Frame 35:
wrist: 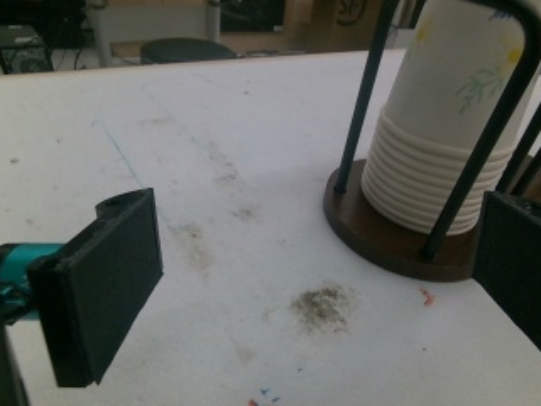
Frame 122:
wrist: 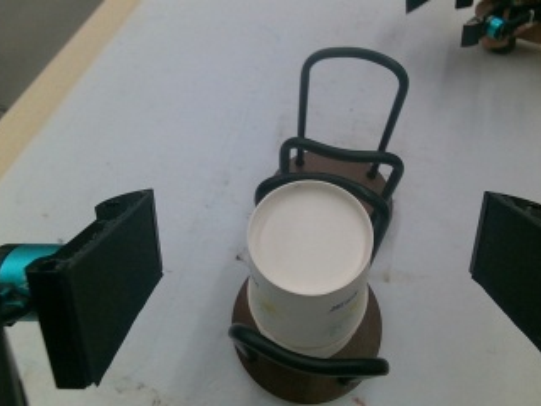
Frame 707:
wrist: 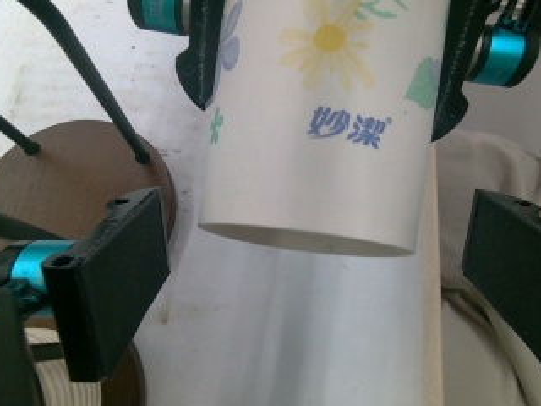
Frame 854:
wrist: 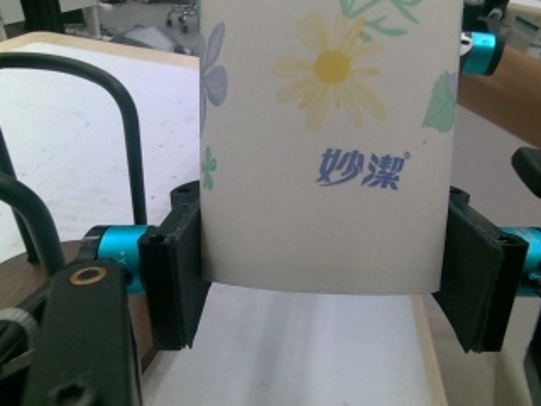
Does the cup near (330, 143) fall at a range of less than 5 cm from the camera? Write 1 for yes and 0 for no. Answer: 0
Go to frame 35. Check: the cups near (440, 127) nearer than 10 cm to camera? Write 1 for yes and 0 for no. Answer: 0
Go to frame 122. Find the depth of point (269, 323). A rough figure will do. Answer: It's about 18 cm away.
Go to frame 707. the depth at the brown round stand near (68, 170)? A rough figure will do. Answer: It's 21 cm away.
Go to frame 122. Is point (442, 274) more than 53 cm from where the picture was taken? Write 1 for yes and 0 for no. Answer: 0
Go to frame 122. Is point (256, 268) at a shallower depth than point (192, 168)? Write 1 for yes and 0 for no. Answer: 1
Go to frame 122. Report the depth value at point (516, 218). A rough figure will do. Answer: Roughly 8 cm.
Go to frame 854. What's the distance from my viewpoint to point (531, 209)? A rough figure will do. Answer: 144 cm.
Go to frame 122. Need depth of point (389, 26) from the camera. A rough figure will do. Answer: Approximately 44 cm.
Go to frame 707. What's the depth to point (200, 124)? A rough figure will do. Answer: Point (200, 124) sits about 24 cm away.
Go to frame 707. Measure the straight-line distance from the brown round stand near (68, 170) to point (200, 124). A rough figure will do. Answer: Just about 8 cm.
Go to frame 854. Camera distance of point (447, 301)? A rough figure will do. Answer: Somewhere near 8 cm.
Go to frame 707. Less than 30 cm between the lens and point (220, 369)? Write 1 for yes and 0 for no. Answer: 1
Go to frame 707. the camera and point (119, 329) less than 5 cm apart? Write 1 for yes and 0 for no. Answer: 0
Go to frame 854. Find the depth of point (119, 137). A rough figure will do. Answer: I'd say 36 cm.
